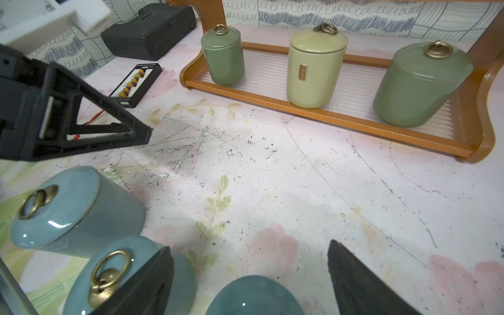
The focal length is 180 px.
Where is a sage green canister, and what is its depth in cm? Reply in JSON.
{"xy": [221, 41], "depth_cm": 30.4}
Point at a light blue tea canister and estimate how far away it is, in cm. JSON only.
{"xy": [79, 212], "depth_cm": 16.3}
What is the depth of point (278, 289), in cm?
12.1
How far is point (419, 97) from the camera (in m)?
0.212
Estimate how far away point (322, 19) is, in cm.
49.7
